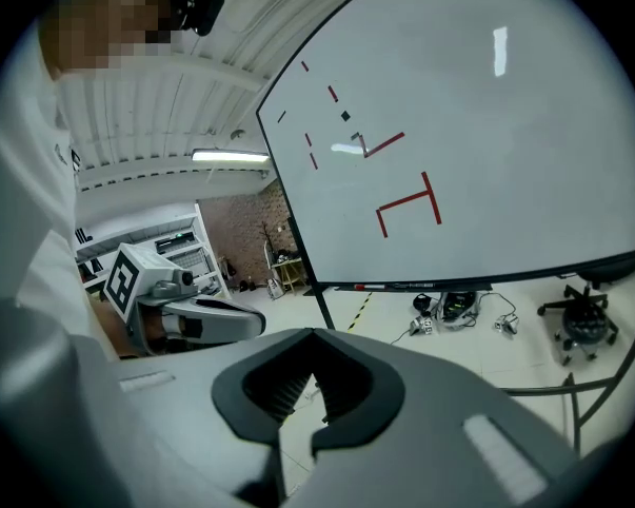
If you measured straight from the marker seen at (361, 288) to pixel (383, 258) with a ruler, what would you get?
around 0.129m
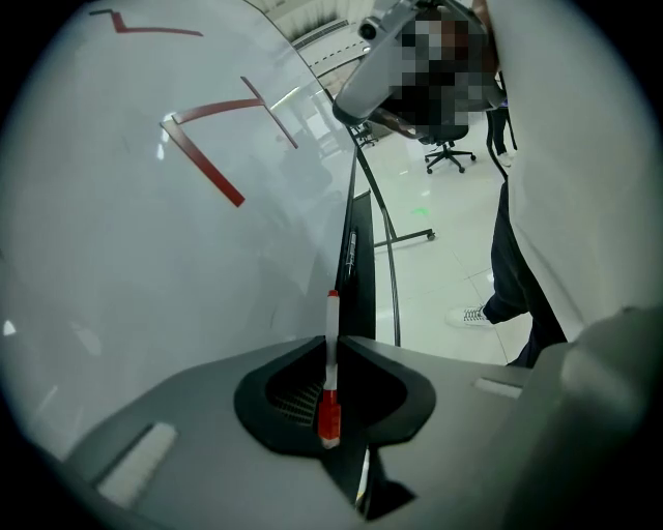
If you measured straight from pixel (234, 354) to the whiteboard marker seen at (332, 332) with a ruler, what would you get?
around 0.066m
